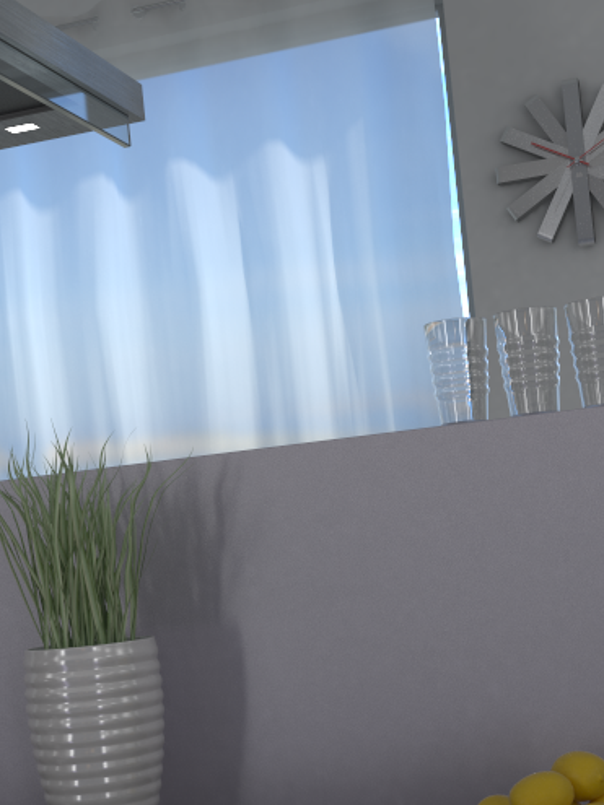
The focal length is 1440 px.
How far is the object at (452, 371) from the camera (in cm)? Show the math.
Opposite edges: (453, 318), (464, 421)
True span ≈ 11.9 cm
Span in pixels = √((464 − 453)² + (421 − 318)²) = 104 px
Distance = focal length × true span ÷ span in pixels = 1440 × 11.9 ÷ 104 = 164.8 cm
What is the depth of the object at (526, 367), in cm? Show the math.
Opposite edges: (524, 307), (535, 413)
True span ≈ 11.9 cm
Span in pixels = √((535 − 524)² + (413 − 307)²) = 107 px
Distance = focal length × true span ÷ span in pixels = 1440 × 11.9 ÷ 107 = 160.1 cm
